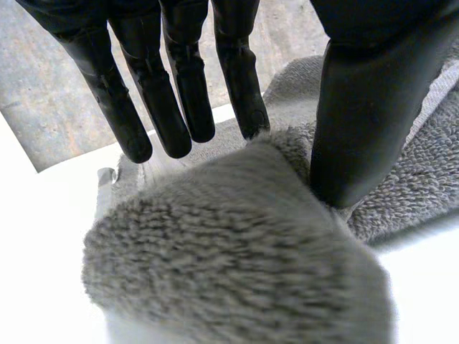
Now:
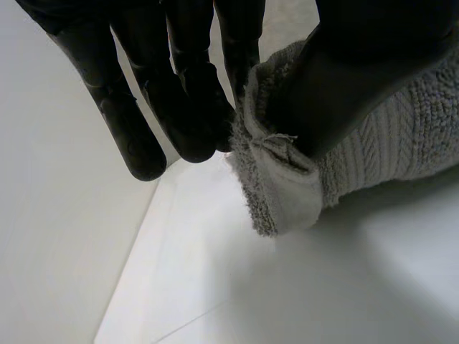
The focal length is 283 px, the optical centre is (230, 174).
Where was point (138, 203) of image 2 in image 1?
out of view
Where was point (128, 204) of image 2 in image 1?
out of view
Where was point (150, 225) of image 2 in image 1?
out of view
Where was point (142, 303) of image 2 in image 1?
out of view
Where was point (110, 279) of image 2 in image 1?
out of view
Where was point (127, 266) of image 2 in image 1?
out of view
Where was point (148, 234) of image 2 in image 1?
out of view
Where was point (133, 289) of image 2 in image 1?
out of view
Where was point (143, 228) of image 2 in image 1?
out of view
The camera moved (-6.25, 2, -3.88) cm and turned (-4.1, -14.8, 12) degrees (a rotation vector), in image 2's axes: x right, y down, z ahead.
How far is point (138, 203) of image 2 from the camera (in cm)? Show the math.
In image 1: out of view, so can't triangulate
Depth by eye ≈ 49.5 cm
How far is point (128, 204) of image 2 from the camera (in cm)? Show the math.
In image 1: out of view, so can't triangulate
Depth by eye ≈ 46.7 cm
